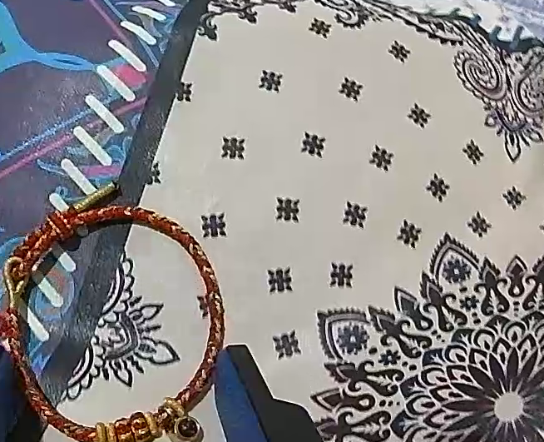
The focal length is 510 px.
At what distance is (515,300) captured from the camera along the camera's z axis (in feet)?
0.405

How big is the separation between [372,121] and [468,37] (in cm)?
6.2

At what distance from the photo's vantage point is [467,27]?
0.574 feet

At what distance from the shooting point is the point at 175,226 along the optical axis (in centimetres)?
13.3

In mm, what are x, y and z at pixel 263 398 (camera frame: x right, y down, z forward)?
(0, 35, 98)

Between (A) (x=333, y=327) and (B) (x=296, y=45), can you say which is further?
(B) (x=296, y=45)

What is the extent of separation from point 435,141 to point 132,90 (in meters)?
0.091

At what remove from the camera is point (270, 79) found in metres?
0.149

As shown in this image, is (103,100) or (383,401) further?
(103,100)

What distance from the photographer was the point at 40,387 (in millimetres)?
110

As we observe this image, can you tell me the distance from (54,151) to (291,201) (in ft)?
0.221

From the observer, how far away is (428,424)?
106mm

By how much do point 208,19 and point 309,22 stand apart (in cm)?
3.2

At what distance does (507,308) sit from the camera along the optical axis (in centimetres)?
12.3

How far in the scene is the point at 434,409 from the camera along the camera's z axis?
0.108 meters

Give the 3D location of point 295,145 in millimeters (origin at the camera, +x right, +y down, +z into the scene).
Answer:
(7, -21, 144)

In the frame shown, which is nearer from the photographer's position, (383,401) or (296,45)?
(383,401)
